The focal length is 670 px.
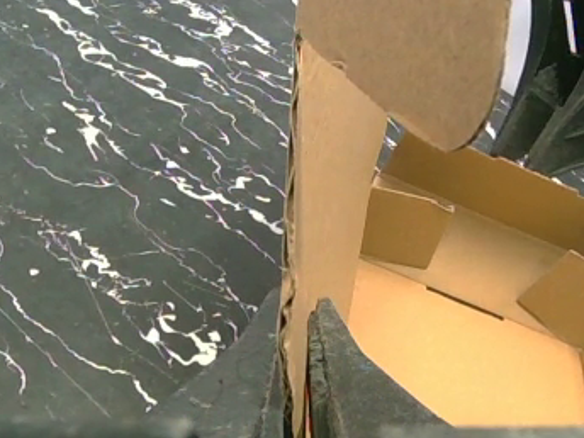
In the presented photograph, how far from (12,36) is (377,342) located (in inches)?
14.19

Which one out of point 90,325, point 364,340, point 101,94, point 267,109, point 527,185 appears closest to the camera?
point 90,325

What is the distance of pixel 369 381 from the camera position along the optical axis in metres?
0.09

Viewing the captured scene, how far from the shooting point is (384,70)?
99 millimetres

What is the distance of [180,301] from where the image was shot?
38.0cm

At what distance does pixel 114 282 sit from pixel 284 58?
0.33 metres

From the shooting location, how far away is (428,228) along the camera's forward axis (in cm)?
43.6

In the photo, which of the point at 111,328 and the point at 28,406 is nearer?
the point at 28,406

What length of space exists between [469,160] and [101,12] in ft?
1.13

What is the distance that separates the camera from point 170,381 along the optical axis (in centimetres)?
34.0

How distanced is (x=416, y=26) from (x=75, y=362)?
0.29 meters

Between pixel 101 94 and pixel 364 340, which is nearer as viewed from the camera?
pixel 364 340

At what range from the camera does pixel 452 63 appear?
0.290 feet

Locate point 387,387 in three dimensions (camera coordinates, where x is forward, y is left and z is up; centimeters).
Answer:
(9.1, -1.3, -2.3)

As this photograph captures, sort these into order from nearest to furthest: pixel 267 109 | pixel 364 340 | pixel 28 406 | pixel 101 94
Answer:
pixel 28 406 → pixel 364 340 → pixel 101 94 → pixel 267 109

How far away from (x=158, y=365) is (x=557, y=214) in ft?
0.95

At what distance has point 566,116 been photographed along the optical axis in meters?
0.41

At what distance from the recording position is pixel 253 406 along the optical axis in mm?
84

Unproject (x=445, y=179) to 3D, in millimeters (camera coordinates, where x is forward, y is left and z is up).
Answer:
(464, -108, 28)

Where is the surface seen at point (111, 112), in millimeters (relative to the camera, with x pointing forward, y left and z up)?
(485, 130, 76)

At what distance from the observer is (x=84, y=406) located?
31.5 cm

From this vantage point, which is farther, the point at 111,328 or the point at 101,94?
the point at 101,94

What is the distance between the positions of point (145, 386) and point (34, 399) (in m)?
0.05
